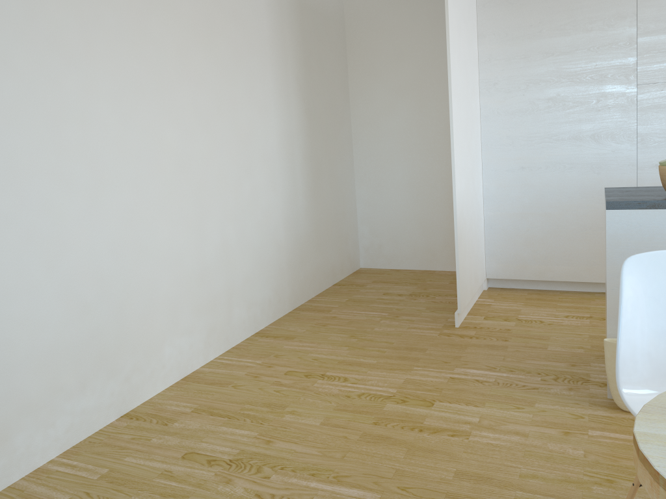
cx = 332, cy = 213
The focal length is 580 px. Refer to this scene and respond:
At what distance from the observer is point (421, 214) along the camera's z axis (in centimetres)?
550

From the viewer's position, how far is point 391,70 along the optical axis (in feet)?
17.8

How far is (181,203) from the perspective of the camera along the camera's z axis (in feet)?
11.0

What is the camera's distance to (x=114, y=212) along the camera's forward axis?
2884mm

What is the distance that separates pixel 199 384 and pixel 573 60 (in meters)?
3.41

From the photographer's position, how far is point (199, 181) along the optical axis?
350cm

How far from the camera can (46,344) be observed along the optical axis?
2.52 m

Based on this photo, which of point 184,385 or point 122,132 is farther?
point 184,385

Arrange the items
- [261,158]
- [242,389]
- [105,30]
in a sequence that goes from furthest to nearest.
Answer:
[261,158], [242,389], [105,30]

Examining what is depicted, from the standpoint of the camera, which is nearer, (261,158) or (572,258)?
(261,158)

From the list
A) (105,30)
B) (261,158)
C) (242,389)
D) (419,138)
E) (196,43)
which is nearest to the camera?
(105,30)

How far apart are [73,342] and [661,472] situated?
7.99 feet

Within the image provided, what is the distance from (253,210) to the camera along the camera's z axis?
13.3ft

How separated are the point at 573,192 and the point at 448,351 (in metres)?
1.73

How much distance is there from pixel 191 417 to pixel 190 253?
971 mm

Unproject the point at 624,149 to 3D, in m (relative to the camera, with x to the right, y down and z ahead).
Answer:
(2.11, -0.46, 4.17)

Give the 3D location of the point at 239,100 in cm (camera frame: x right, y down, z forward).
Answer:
(-64, -76, 389)

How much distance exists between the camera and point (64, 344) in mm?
2608

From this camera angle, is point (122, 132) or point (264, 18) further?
point (264, 18)

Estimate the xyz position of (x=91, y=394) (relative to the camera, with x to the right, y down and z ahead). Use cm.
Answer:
(-115, 87, 274)

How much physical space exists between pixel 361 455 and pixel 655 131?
3164 mm

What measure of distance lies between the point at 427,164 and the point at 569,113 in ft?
4.75

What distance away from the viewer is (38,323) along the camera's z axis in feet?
8.15
